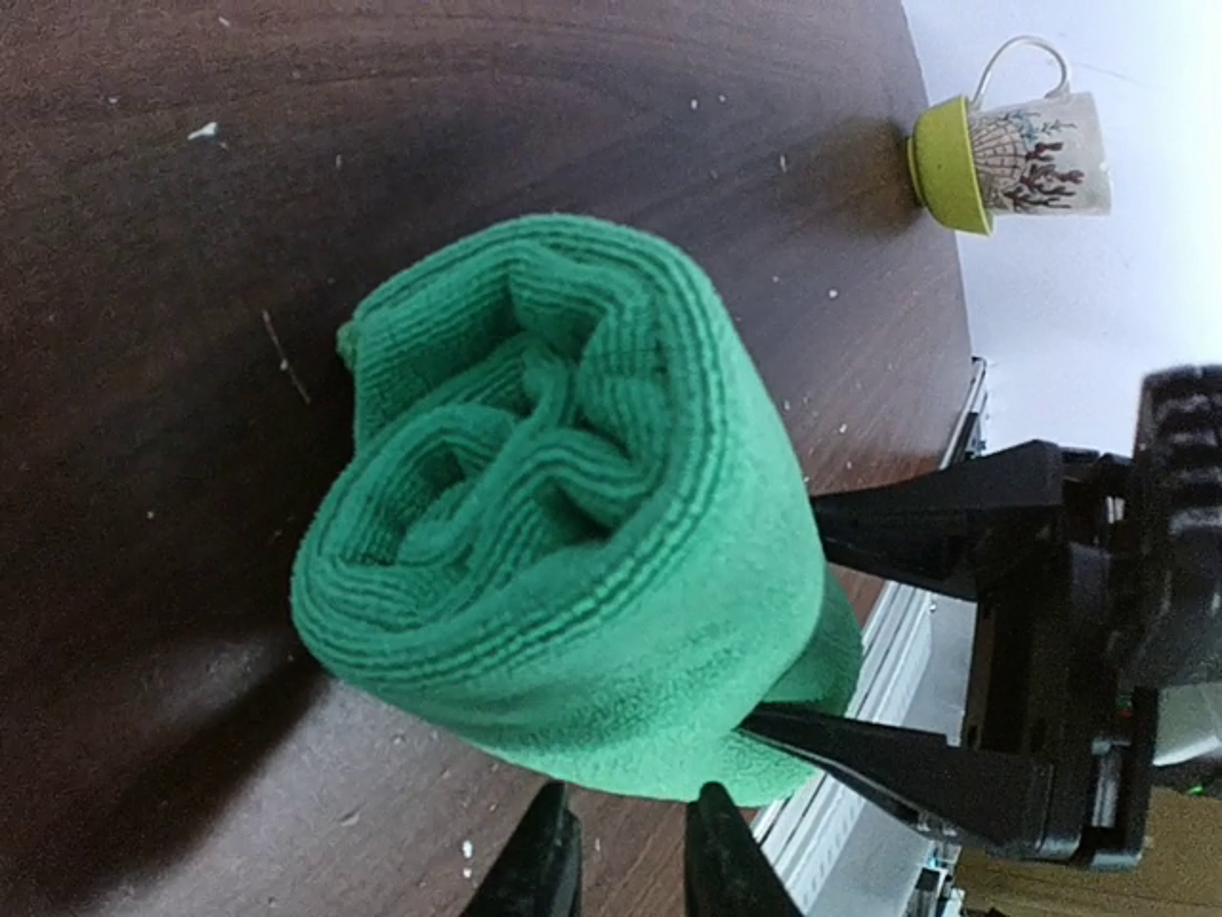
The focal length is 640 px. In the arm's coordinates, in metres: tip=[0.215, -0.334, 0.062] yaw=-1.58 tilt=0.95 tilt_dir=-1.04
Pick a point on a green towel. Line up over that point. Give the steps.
Green towel: pixel (562, 554)
Where the gripper would land: (435, 721)
Offset right in the image ≈ -0.017 m, ignoring height (the point only appears right of the landing spot because of the viewpoint)
Offset up in the image ≈ 0.043 m
Image right, in the arm's axes = (cos(yaw), sin(yaw)) = (cos(-1.58), sin(-1.58)) = (-0.009, -1.000)
Image up, in the arm's axes = (-sin(yaw), cos(yaw)) = (1.000, -0.009)
Move = offset right × image right + offset up × image up = -0.017 × (-0.009, -1.000) + 0.043 × (1.000, -0.009) = (0.043, 0.017) m
Goal = tip + move = (0.215, -0.334) + (0.043, 0.017) = (0.258, -0.317) m
Length of the move = √(0.043² + 0.017²) = 0.046 m
Lined up already (within 0.02 m)? 0.046 ≥ 0.02, so no
